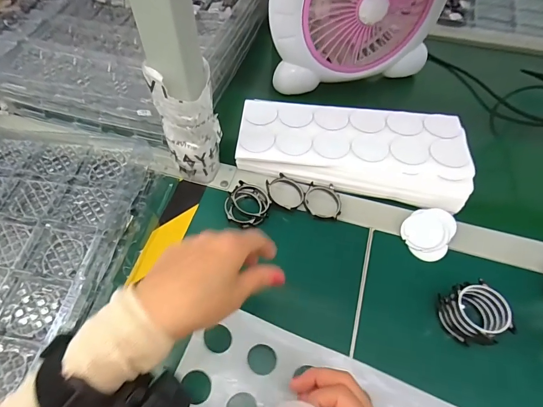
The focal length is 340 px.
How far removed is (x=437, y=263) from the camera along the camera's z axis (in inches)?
15.75

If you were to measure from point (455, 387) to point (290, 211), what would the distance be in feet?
0.869

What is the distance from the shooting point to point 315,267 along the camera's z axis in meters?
0.429

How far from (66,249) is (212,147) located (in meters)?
0.197

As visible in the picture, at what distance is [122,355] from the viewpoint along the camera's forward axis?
7.54 inches

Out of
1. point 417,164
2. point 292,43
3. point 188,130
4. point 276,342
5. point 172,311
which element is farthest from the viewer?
point 292,43

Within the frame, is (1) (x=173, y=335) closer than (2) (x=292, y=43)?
Yes

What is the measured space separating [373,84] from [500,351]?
0.430 m

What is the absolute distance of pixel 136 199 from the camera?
1.316 ft

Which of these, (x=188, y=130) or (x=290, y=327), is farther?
(x=290, y=327)

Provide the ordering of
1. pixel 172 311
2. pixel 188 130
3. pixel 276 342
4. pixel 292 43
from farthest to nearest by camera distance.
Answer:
pixel 292 43, pixel 188 130, pixel 276 342, pixel 172 311

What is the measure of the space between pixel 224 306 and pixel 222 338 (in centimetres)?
10.5

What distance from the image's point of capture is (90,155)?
418 mm

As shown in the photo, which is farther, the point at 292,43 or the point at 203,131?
the point at 292,43

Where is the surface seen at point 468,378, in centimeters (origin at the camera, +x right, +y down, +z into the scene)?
(21.3, 19.0, 39.0)

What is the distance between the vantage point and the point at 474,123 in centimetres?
62.6

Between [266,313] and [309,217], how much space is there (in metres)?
0.129

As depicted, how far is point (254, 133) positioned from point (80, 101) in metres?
0.236

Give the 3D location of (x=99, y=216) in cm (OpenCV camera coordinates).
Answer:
(-19.4, 1.5, 37.6)

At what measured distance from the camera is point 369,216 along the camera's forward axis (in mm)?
429

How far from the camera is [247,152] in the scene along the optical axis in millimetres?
426

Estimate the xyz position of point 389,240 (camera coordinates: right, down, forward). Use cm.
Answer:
(13.8, 4.4, 41.7)

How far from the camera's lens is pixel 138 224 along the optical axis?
397mm
